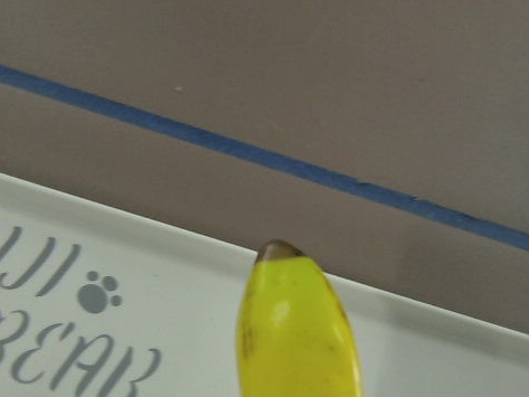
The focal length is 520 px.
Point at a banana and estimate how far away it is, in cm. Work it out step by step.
Location: (298, 362)
Endpoints: (239, 368), (357, 356)
Size in the image = sqrt((357 - 239)**2 + (368 - 356)**2) = 119 px
Real size ~ 3.2 cm
Distance from the camera = focal length * real size / size in the image = 520 * 3.2 / 119 = 14.0 cm
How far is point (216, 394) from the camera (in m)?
0.234
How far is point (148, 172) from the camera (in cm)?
26.7
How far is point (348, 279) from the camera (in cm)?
26.3
